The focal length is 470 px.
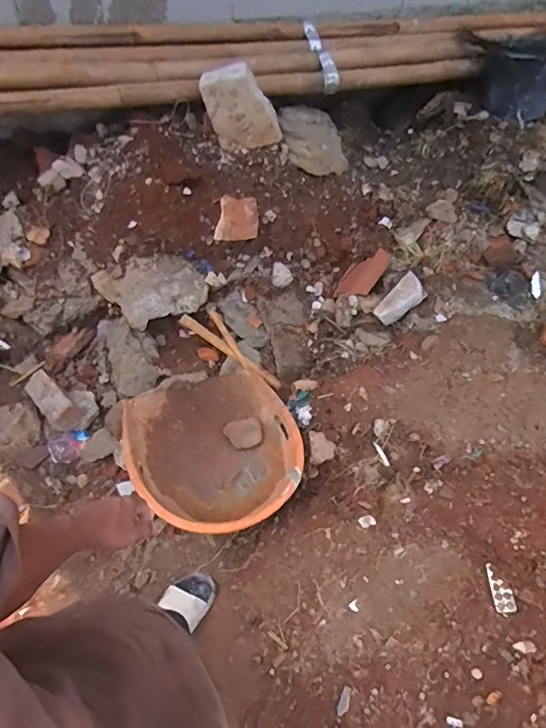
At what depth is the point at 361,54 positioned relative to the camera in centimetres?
150.0

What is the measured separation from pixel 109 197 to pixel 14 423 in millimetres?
689

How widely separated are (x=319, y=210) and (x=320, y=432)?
66.0cm

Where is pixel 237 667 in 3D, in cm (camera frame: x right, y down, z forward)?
(-8.1, 70.5, 109.9)

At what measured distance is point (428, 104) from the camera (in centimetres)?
164.6

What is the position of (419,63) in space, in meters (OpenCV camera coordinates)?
(0.477, -0.977, 1.540)

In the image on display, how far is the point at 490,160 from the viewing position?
1471mm

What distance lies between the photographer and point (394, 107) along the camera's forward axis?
1701 millimetres

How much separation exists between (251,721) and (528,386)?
3.388ft

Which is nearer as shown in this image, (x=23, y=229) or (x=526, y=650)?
(x=526, y=650)

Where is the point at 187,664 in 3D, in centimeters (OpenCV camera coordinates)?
(-8.3, 29.2, 46.2)

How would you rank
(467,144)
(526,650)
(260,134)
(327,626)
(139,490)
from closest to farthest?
(526,650)
(327,626)
(139,490)
(260,134)
(467,144)

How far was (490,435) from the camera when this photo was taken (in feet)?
3.81

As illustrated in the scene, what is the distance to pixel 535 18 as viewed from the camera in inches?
69.34

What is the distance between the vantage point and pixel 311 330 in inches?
56.11

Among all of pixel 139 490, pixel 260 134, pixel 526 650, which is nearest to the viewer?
pixel 526 650

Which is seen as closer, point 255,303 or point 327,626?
point 327,626

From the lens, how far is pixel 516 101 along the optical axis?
59.30 inches

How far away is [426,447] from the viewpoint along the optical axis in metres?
1.19

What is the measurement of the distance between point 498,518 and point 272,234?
0.94m

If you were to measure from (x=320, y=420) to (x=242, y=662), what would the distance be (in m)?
0.60

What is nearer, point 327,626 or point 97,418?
point 327,626

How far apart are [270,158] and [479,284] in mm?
715
